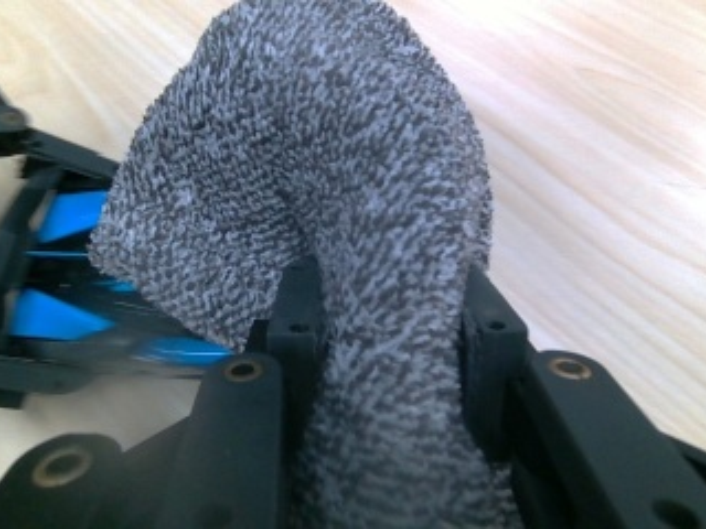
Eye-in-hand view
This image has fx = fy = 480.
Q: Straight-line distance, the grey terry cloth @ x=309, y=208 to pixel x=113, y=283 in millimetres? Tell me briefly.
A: Looks like 89 millimetres.
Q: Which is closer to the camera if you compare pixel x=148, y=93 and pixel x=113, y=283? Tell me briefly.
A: Pixel x=113, y=283 is closest.
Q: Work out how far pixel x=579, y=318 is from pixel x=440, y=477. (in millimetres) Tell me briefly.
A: My estimate is 121 millimetres.
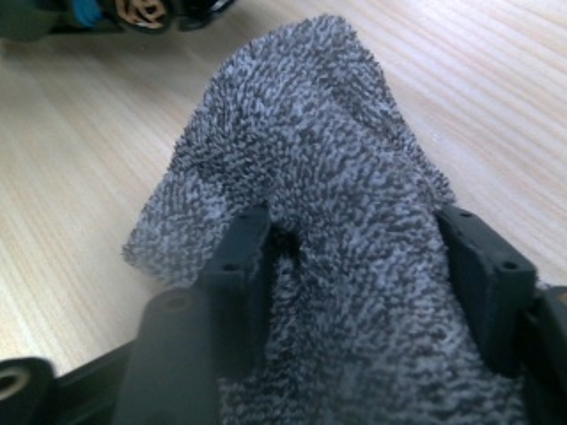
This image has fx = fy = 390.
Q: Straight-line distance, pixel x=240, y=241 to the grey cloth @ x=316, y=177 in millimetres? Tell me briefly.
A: Looks like 22 millimetres.
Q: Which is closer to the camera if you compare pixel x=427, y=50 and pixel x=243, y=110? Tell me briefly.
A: Pixel x=243, y=110 is closest.
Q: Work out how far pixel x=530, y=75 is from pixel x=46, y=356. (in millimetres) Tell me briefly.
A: My estimate is 187 millimetres.
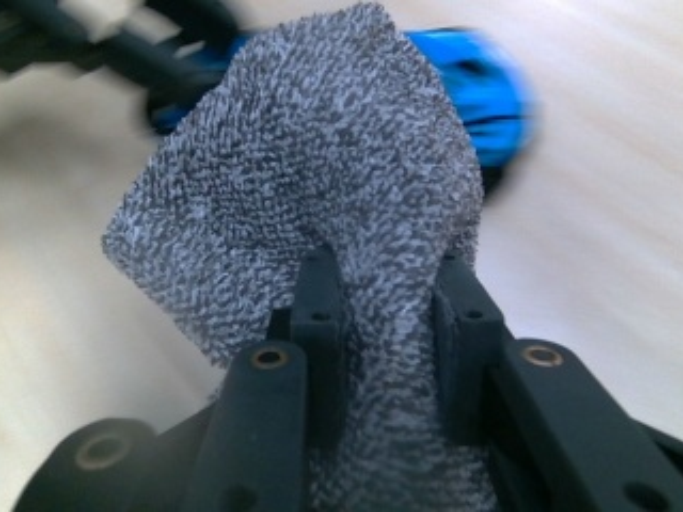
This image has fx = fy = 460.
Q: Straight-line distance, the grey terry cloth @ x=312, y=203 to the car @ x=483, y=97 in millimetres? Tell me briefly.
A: Looks like 108 millimetres.
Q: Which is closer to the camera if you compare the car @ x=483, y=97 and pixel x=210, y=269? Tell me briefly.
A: Pixel x=210, y=269 is closest.
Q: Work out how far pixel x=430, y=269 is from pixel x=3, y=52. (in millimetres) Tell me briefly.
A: My estimate is 142 millimetres.
